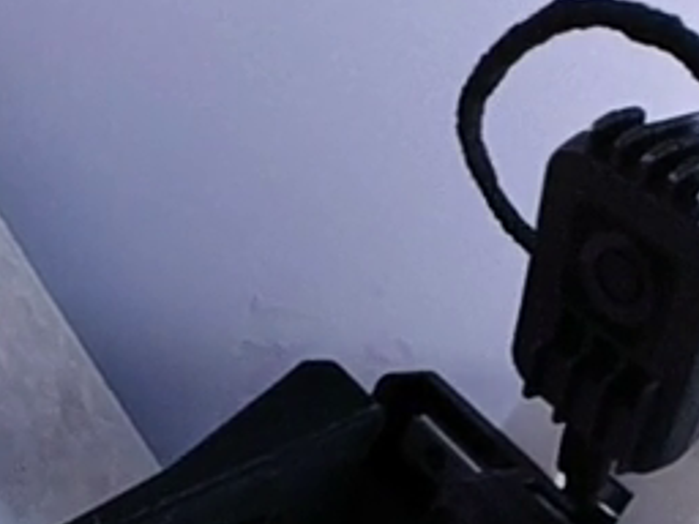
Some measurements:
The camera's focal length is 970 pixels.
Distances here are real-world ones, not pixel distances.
line length the spot at pixel (574, 446) to the spot at pixel (304, 345) = 22 inches
the spot at pixel (443, 214) depth from viewpoint = 28 inches
measured distance the spot at pixel (443, 214) to the spot at pixel (53, 266) = 12 inches
straight-line distance the spot at pixel (217, 206) to the spot at pixel (380, 222) = 5 inches
